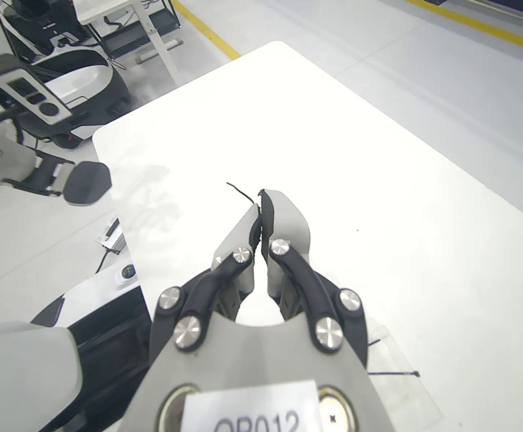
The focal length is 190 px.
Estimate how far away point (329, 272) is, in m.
0.293
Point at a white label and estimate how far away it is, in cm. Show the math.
Location: (289, 407)
Edges: (184, 406), (318, 406)
Size in the image = 318 − 184 = 134 px
Actual size ≈ 3.2 cm
Depth = focal length × actual size / size in the image = 190 × 3.2 / 134 = 4.5 cm
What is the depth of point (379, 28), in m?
1.419
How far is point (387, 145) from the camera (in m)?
0.365
